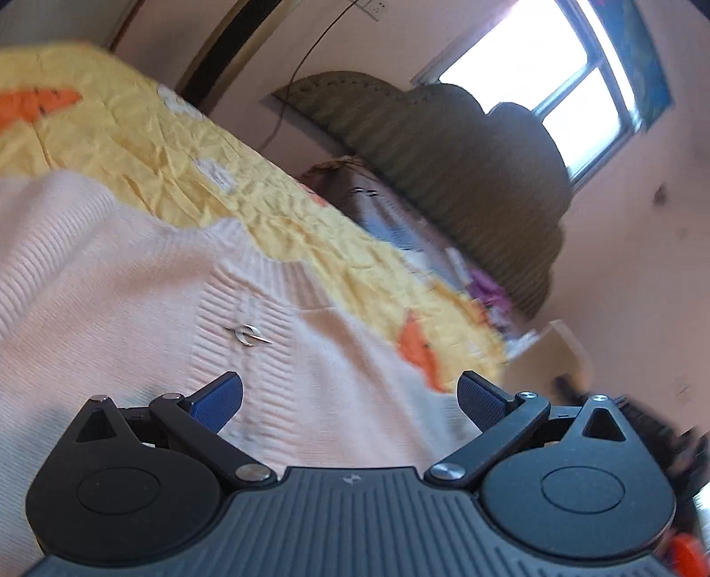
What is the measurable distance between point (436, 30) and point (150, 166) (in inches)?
50.47

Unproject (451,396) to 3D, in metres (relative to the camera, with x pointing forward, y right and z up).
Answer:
(0.418, 0.135, -0.133)

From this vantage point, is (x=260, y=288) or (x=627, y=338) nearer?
(x=260, y=288)

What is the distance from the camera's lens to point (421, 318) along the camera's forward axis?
55.8 cm

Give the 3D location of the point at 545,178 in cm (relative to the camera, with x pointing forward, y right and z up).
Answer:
(143.6, 100.7, 61.0)

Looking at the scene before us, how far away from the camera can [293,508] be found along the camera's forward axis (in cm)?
5.0

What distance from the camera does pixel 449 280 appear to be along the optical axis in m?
1.02

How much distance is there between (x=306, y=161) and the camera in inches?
49.71

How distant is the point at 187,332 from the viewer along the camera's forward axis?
0.20 m

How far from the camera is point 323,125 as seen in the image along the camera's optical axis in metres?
1.17

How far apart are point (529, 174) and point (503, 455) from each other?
1.72m

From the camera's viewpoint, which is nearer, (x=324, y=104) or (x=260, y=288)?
(x=260, y=288)

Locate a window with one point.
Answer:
[554, 67]

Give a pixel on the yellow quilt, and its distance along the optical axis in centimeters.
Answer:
[147, 147], 29.8 centimeters

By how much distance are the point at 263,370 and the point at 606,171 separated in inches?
84.08

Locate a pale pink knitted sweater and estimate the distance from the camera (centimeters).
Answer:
(133, 288), 18.2 centimeters

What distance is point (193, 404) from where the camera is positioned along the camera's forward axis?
0.312 feet

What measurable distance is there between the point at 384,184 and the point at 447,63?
0.61 metres

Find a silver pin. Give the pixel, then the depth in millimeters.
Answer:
(248,334), 248 millimeters

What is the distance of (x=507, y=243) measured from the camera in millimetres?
1683

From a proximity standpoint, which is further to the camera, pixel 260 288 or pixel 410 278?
pixel 410 278
